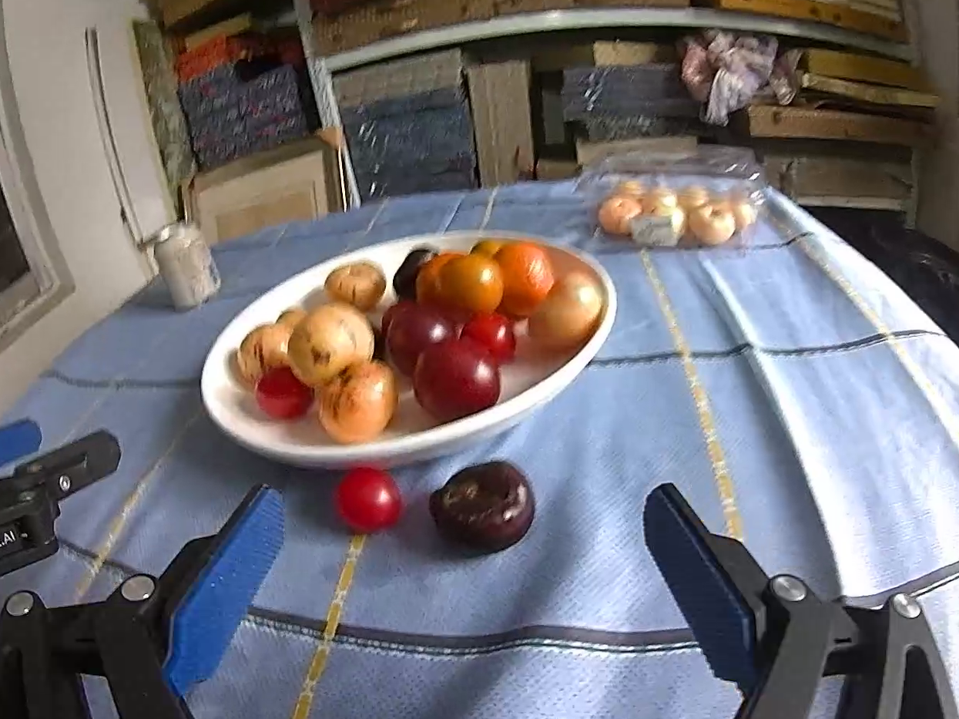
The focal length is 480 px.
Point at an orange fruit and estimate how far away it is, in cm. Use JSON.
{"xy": [471, 283], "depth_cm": 26.0}
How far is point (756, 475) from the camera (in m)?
0.175
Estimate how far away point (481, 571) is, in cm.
17.0
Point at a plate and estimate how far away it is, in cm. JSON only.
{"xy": [219, 381], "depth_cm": 26.5}
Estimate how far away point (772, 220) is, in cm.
39.6
